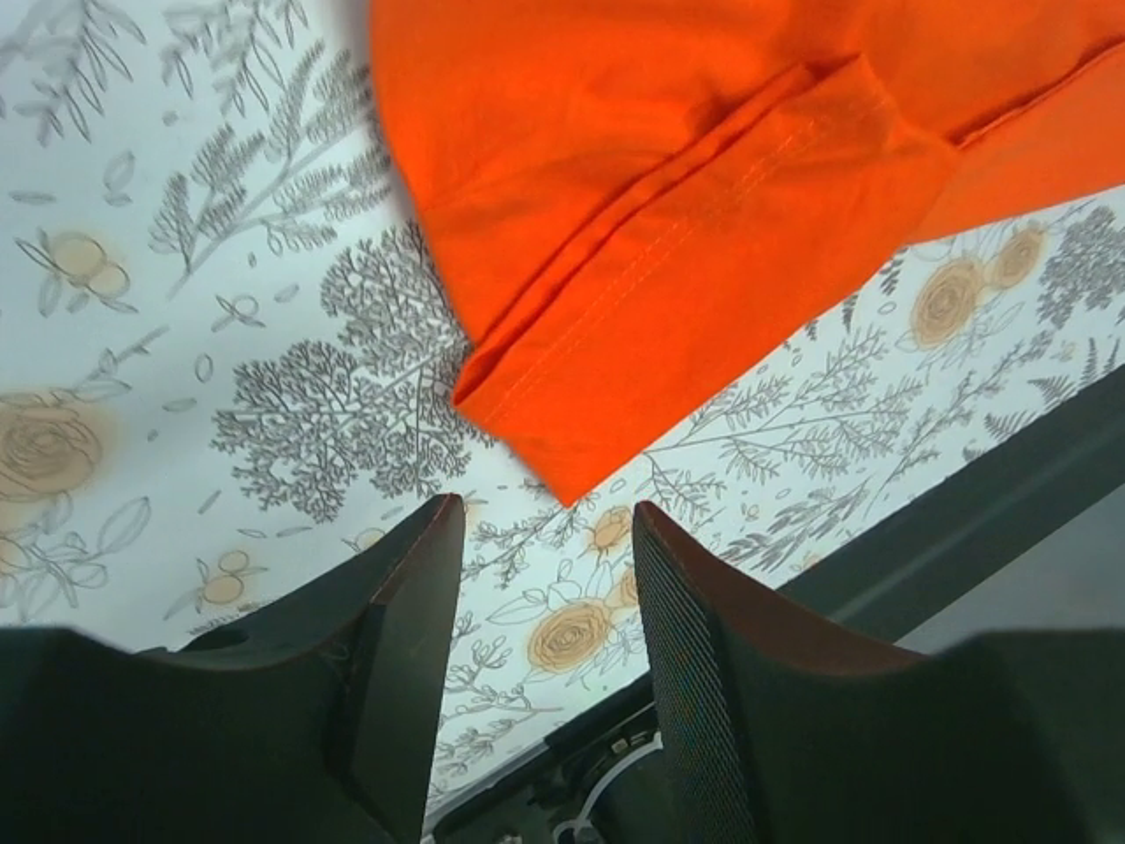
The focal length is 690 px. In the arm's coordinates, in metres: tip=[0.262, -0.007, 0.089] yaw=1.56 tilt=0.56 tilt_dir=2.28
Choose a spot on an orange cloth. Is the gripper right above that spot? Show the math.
Orange cloth: pixel (651, 183)
Spot straight below the gripper: (438, 374)
Offset right in the picture ≈ 0.064 m
Offset up in the picture ≈ 0.053 m
Picture right, in the arm's axes = (cos(yaw), sin(yaw)) = (cos(1.56), sin(1.56)) = (0.011, 1.000)
Picture up, in the arm's axes = (-sin(yaw), cos(yaw)) = (-1.000, 0.011)
Move = offset right · picture right + offset up · picture up = 0.064 · (0.011, 1.000) + 0.053 · (-1.000, 0.011) = (-0.052, 0.065) m
Target = tip + move = (0.262, -0.007) + (-0.052, 0.065) = (0.210, 0.058) m
Distance to move = √((-0.052)² + 0.065²) = 0.083 m
Lined up (within 0.02 m)? 0.083 ≥ 0.02, so no
